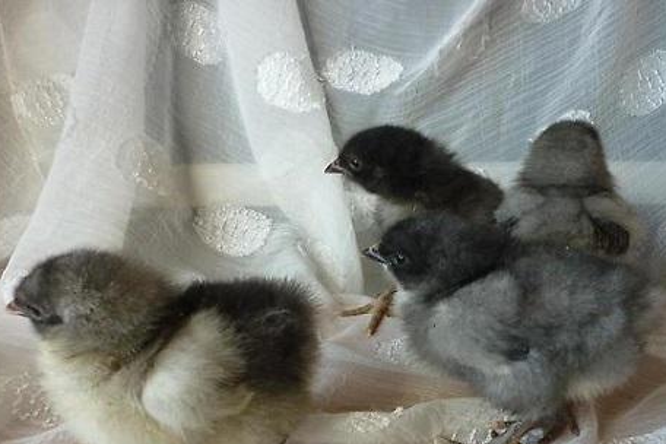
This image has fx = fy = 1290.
Question: Calculate the distance from the gray chick at column 174, row 364 to the black chick at column 516, row 322.
Answer: 93 mm

Question: Calculate the distance from the point at column 449, row 406 to the point at column 311, row 24.
Answer: 153 mm

Question: Calculate the distance from the point at column 311, row 232 to the point at column 43, row 224.
Answer: 99 mm

Question: Where along the depth axis is the gray chick at column 174, row 364, counting from the camera?
Answer: 333 mm

Question: Work out how far the black chick at column 516, row 322 is from the camera's viewpoint.
Answer: 352 mm

